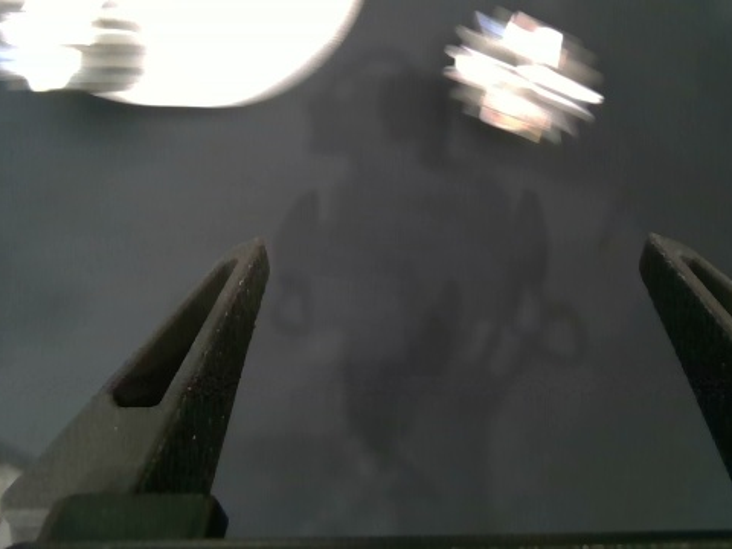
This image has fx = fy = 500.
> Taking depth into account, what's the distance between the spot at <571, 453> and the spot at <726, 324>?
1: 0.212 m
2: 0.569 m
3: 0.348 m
1
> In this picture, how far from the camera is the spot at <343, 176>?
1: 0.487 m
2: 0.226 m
2
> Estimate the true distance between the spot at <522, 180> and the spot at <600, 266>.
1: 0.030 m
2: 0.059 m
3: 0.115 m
2
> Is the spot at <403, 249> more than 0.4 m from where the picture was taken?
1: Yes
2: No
2
